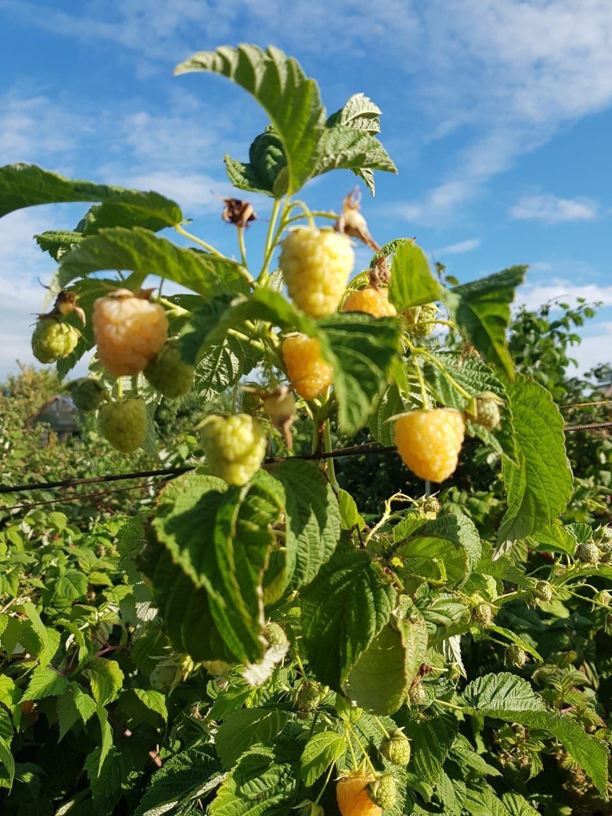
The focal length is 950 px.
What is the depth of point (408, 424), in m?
0.270
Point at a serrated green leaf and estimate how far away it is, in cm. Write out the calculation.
Location: (150, 261)
Edges: (70, 250), (243, 277)
Span in the image = sqrt((243 - 70)^2 + (277 - 250)^2) = 175 px
Physical span: about 4.8 cm
Distance = focal length * physical span / span in the image = 950 * 4.8 / 175 = 26.1 cm
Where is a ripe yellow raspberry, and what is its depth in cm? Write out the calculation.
Location: (316, 268)
Edges: (312, 227), (320, 317)
Span in the image = sqrt((320 - 312)^2 + (317 - 227)^2) = 90 px
Physical span: about 2.3 cm
Distance = focal length * physical span / span in the image = 950 * 2.3 / 90 = 24.3 cm
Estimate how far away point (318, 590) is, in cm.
30.3
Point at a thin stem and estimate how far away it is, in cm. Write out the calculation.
Location: (198, 241)
Edges: (174, 226), (224, 257)
Span in the image = sqrt((224 - 174)^2 + (257 - 226)^2) = 59 px
Physical span: about 1.7 cm
Distance = focal length * physical span / span in the image = 950 * 1.7 / 59 = 27.4 cm
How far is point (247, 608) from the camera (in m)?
0.250
